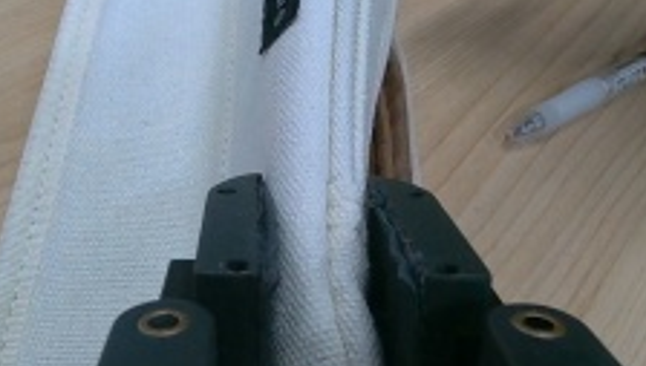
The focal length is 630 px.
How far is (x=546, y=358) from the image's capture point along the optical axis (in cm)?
7.0

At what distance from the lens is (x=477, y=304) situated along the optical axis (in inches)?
3.20

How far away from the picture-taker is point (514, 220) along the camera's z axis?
0.742ft

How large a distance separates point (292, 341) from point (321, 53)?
58 mm

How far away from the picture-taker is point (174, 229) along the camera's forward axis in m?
0.175

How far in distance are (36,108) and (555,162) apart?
188 mm

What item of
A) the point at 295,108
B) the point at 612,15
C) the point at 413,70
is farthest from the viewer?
the point at 612,15

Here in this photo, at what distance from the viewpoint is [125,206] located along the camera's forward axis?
17.7 cm

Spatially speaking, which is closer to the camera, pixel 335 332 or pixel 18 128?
pixel 335 332

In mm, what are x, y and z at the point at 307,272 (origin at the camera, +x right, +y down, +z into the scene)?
(-3, 14, 98)

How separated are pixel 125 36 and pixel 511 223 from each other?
14.7cm

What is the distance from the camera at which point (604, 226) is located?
0.238 meters

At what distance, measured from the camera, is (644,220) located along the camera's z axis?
245 mm

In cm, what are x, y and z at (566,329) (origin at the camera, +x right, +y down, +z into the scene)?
(2.9, 1.8, 7.5)

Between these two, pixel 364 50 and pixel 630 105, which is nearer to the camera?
pixel 364 50

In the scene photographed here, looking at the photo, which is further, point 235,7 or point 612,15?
point 612,15

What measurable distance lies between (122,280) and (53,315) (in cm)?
2.0

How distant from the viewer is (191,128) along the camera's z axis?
0.633 feet

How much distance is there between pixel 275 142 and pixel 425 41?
0.545ft

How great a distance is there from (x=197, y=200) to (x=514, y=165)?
0.124 metres

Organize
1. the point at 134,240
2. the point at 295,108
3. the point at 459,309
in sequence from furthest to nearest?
the point at 134,240 → the point at 295,108 → the point at 459,309

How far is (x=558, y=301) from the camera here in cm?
21.2

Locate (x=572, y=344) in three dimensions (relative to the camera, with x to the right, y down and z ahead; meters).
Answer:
(0.029, 0.019, 0.073)
